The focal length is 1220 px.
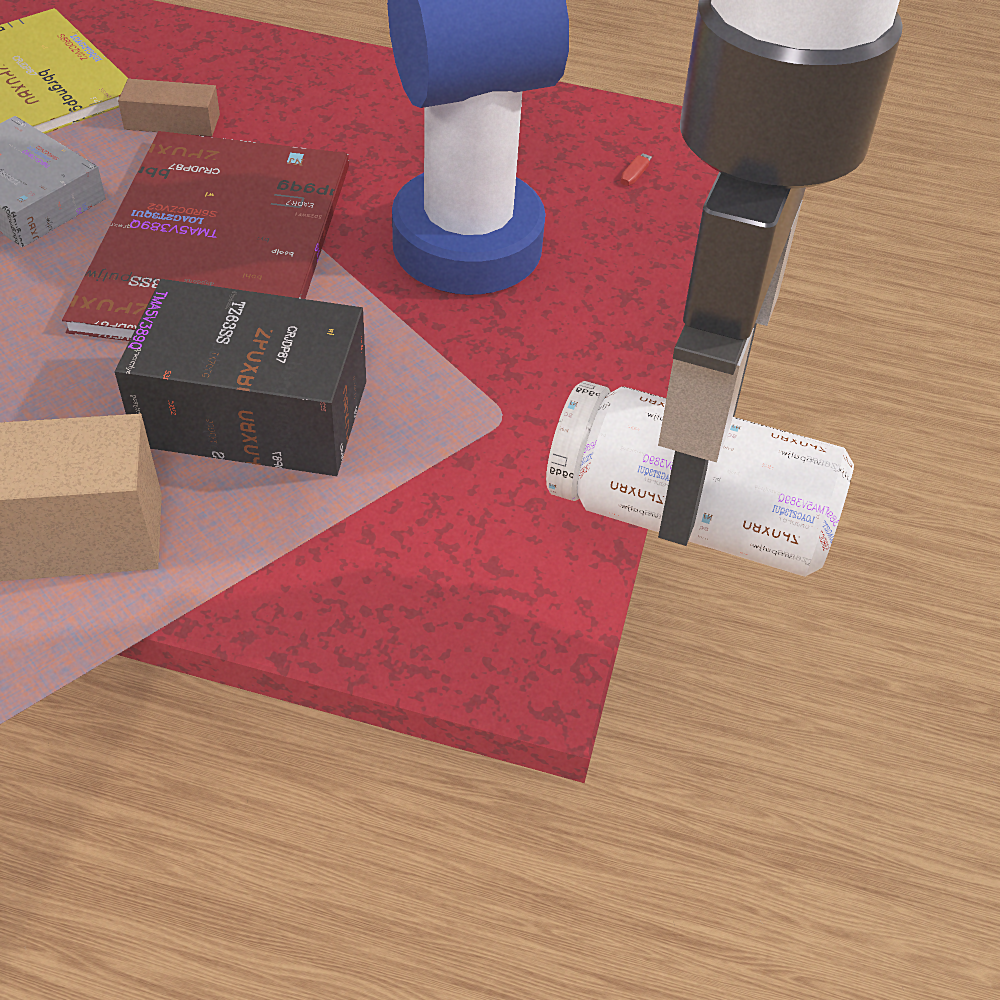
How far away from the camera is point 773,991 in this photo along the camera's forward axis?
113.8 centimetres

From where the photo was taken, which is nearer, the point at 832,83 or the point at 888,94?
the point at 832,83

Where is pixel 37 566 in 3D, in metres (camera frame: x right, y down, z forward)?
(-0.237, 0.034, 0.625)

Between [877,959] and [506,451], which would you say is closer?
[506,451]

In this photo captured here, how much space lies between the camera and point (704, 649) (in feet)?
4.50

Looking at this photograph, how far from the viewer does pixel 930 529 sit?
1.50m

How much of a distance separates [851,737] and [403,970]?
0.53 m

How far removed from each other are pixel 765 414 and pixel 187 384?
109.5cm

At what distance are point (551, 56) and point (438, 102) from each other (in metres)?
0.07

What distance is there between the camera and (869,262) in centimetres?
182.0

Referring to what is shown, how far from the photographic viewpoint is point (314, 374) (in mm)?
652

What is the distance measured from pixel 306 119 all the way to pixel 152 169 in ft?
0.42

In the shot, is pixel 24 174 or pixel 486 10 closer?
pixel 486 10

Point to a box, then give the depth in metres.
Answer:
[169, 107], 0.865 metres

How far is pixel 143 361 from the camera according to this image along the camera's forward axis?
651mm

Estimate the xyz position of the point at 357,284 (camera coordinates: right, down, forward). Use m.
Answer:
(-0.092, -0.140, 0.791)

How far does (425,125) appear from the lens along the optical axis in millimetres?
739

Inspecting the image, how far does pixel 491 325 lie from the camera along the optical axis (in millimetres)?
774
